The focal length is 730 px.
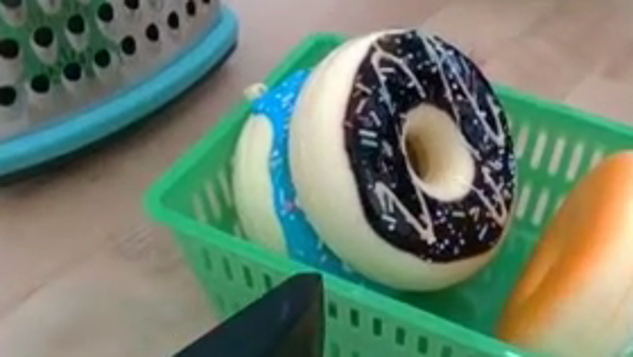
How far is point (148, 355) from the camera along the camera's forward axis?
24.7 cm

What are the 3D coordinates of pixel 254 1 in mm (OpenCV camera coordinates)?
(-33, -99, 417)

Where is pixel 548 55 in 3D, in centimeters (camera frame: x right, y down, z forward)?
(12.5, -6.7, 38.3)

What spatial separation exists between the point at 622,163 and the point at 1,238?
0.220 meters

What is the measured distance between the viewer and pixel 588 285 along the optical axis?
0.179 meters

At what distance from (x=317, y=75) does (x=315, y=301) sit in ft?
0.414

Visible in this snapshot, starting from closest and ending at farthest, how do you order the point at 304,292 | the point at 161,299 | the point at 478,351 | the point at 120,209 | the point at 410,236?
1. the point at 304,292
2. the point at 478,351
3. the point at 410,236
4. the point at 161,299
5. the point at 120,209

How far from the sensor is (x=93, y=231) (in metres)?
0.287

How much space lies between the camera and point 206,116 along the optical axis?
0.340 metres

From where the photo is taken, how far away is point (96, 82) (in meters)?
0.296

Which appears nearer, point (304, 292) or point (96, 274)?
point (304, 292)

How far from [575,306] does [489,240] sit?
0.148 ft

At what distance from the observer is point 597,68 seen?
375 millimetres

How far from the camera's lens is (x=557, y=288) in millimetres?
186

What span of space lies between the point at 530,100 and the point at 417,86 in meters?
0.060

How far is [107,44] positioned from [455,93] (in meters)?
0.141

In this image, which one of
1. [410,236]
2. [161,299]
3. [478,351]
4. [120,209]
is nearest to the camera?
[478,351]

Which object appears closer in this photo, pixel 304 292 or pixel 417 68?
pixel 304 292

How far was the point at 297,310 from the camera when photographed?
0.092m

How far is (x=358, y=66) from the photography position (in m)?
0.211

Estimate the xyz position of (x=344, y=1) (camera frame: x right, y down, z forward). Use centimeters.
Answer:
(1.7, -10.2, 42.0)

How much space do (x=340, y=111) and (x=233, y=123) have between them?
0.162 ft

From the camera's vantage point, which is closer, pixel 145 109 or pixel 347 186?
pixel 347 186
